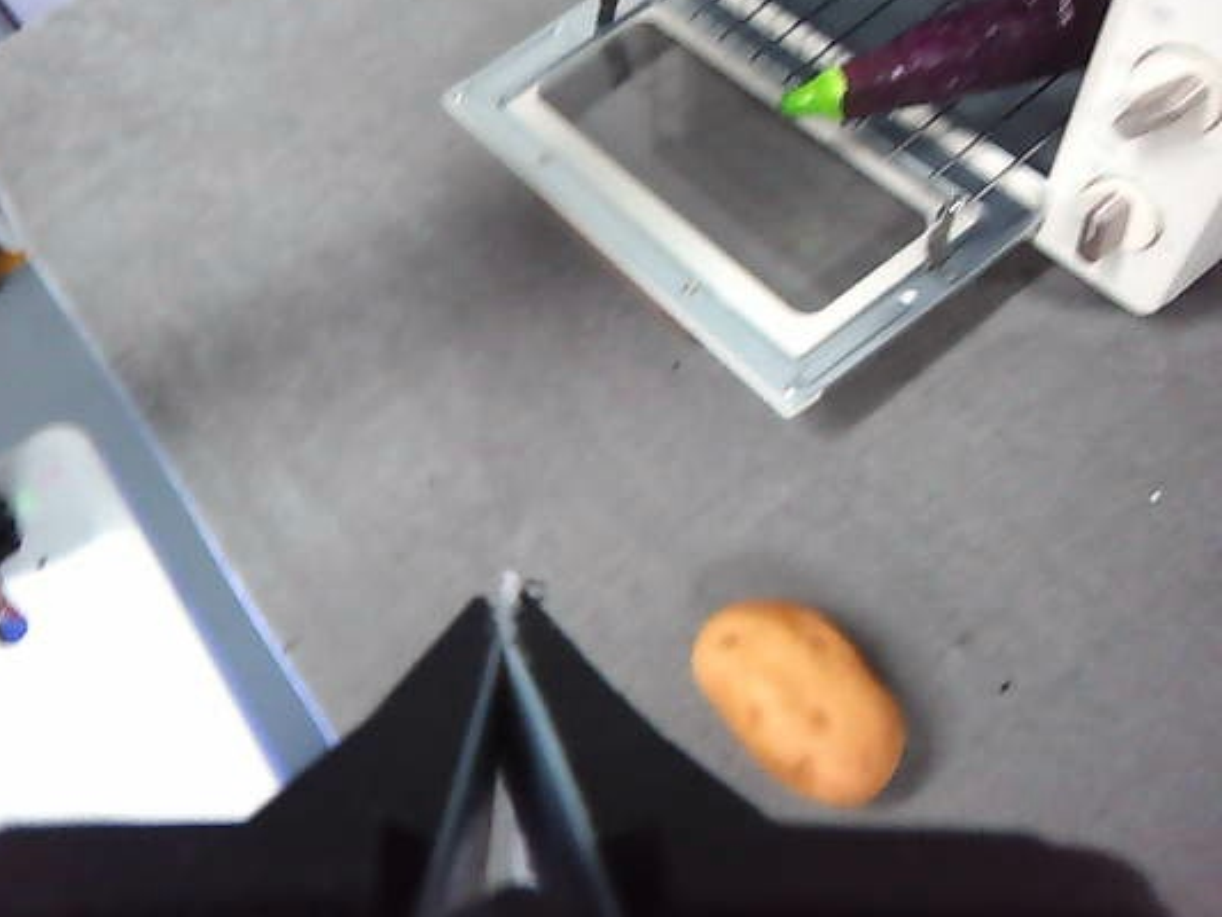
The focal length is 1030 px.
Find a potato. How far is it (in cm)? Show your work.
Pixel: (801, 702)
Edges: (746, 747), (859, 650)
Size in the image = √((859 − 746)² + (747 − 650)²) = 149 px
Actual size ≈ 6.0 cm
Distance = focal length × actual size / size in the image = 1030 × 6.0 / 149 = 41.5 cm
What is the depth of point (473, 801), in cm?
10.0
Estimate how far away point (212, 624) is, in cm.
53.9
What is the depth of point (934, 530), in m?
0.481
